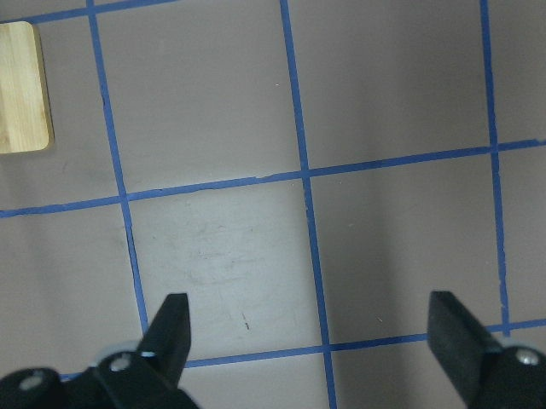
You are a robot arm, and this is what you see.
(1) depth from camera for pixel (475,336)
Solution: 11.1 cm or so.
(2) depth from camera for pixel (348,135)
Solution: 50.1 cm or so.
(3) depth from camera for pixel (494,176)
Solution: 50.4 cm or so.
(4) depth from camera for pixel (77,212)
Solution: 51.8 cm or so.
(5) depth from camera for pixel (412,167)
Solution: 50.4 cm or so.
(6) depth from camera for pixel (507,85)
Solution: 49.0 cm or so.
